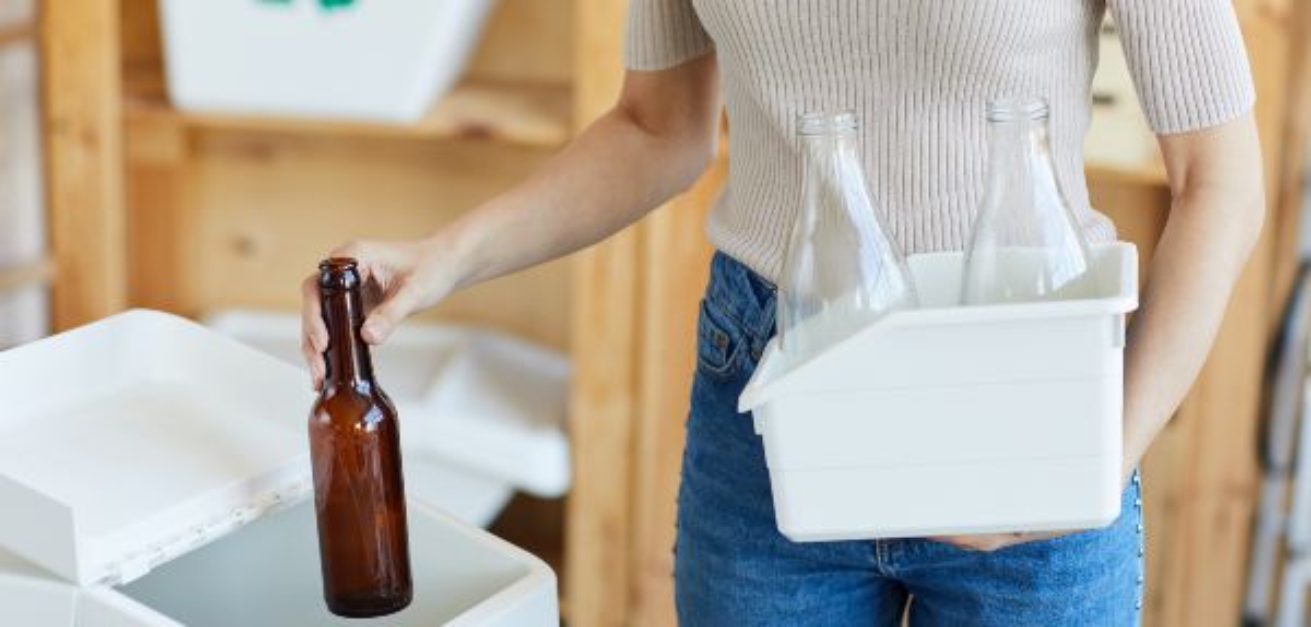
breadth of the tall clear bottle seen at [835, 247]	0.08 m.
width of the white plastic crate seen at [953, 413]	0.23 m.
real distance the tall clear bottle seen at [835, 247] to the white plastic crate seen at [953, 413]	0.18 m.
